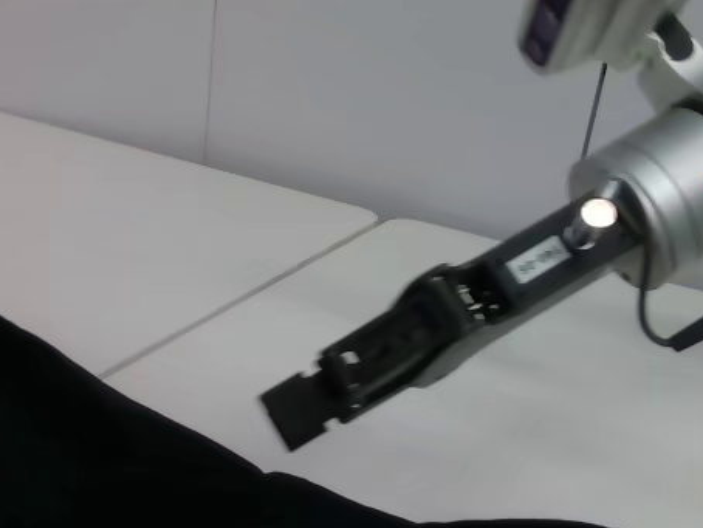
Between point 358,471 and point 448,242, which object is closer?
point 358,471

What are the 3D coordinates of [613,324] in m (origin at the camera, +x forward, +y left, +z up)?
(0.718, -0.198, -0.046)

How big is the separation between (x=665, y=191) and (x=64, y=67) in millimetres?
794

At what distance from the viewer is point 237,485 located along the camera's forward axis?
43.0 cm

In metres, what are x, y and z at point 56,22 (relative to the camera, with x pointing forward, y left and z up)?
(1.000, 0.310, 0.254)

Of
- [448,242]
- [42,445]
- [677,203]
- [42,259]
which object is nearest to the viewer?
[677,203]

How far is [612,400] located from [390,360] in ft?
0.891

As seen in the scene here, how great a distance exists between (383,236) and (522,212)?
5.55 inches

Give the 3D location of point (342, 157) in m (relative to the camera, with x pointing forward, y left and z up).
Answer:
(0.936, 0.008, 0.106)

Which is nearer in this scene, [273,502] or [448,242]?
[273,502]

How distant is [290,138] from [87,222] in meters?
0.258

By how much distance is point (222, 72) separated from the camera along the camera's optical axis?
954 mm

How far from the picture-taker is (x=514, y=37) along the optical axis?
2.775ft

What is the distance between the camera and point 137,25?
971mm

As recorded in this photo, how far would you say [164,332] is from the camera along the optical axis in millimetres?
594

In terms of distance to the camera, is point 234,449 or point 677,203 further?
point 234,449

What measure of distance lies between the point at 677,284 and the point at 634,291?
67 millimetres

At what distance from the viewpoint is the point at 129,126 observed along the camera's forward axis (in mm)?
1008

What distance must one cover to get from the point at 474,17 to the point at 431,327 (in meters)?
0.550

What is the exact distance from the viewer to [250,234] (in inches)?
31.30

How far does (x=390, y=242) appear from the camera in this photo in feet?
2.732

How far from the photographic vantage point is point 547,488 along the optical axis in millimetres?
485

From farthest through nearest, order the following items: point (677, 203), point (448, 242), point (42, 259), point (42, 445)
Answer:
1. point (448, 242)
2. point (42, 259)
3. point (42, 445)
4. point (677, 203)
